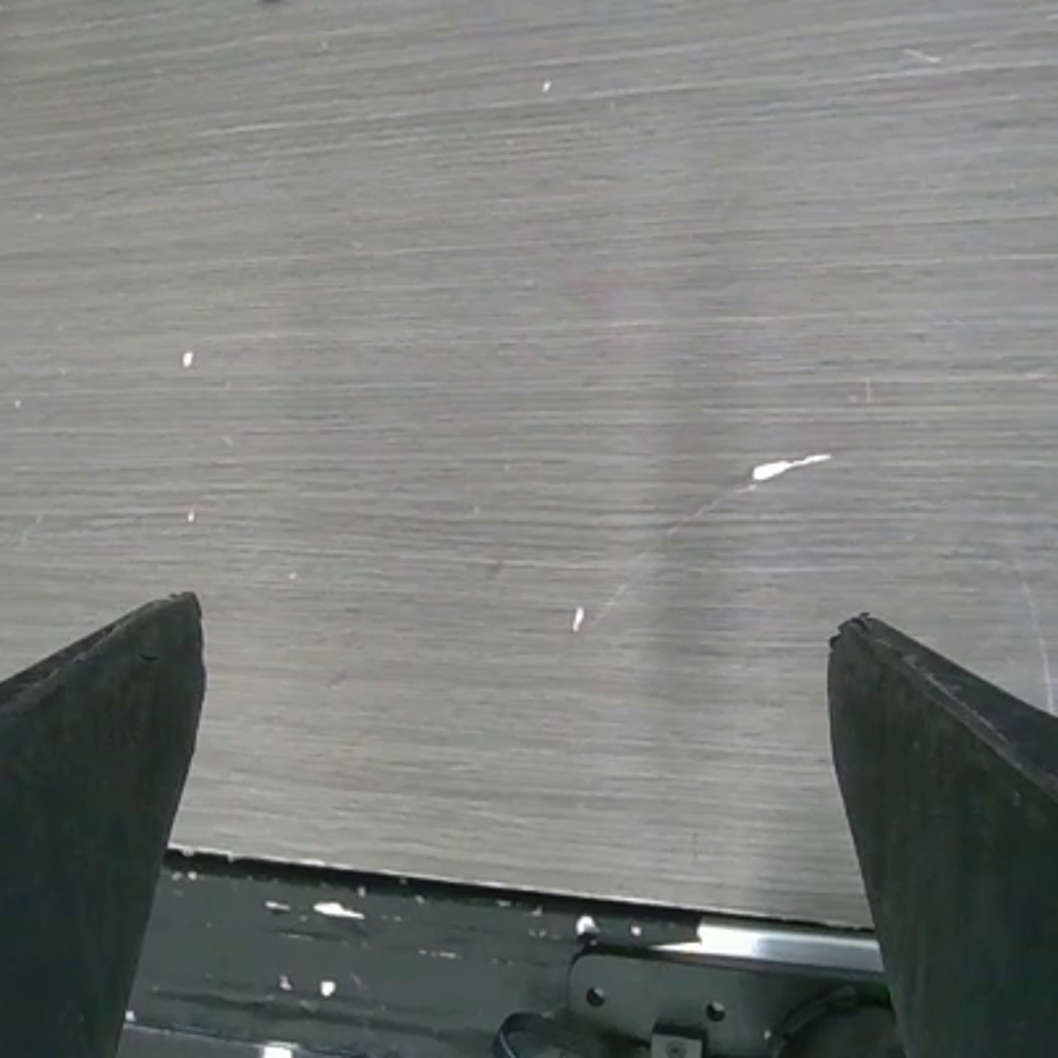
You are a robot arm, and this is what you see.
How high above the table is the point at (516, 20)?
Its height is 0.0 cm.

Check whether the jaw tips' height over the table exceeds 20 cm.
yes

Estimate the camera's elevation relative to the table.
The camera is at 39.4 cm.

